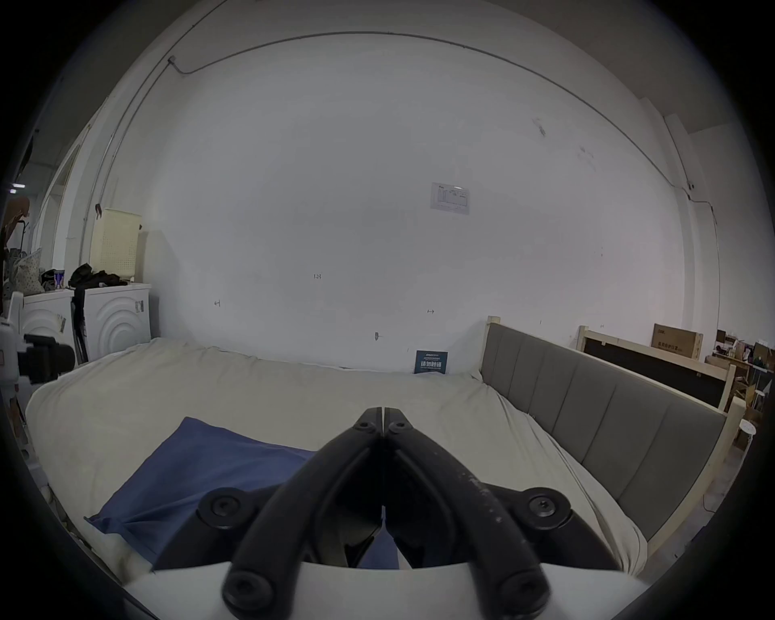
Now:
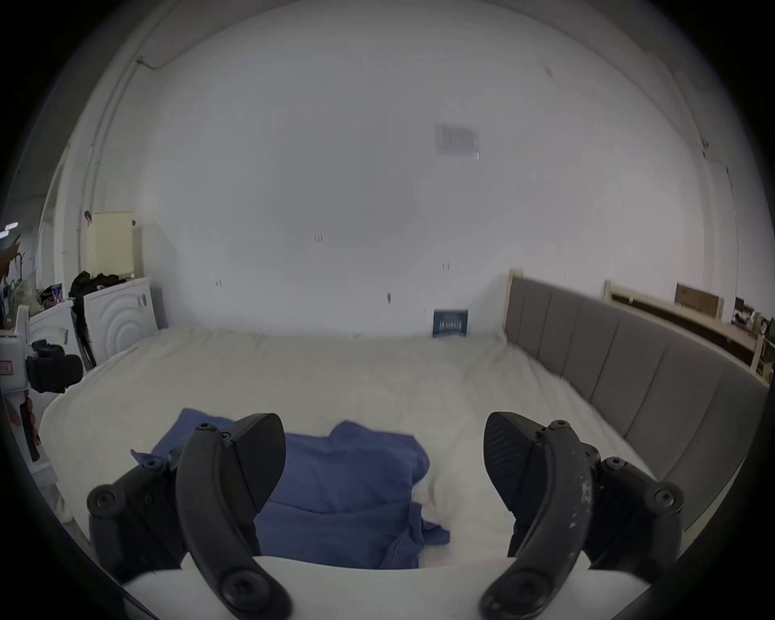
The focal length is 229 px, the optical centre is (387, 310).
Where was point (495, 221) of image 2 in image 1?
[477, 272]
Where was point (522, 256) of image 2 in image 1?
[500, 304]
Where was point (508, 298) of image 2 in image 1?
[485, 342]
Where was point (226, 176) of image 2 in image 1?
[236, 202]
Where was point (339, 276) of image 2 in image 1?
[332, 312]
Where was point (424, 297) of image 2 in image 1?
[408, 337]
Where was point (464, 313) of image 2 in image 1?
[444, 353]
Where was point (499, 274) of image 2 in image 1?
[478, 320]
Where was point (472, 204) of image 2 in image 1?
[458, 255]
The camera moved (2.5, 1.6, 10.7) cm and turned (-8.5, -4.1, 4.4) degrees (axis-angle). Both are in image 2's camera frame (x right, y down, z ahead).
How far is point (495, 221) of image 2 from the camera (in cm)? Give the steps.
Same point in image 1: (477, 272)
Lens distortion: too large to triangulate
Depth by eye ≈ 99.6 cm
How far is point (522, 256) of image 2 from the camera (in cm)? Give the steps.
Same point in image 1: (500, 304)
Lens distortion: too large to triangulate
Depth by eye ≈ 103.5 cm
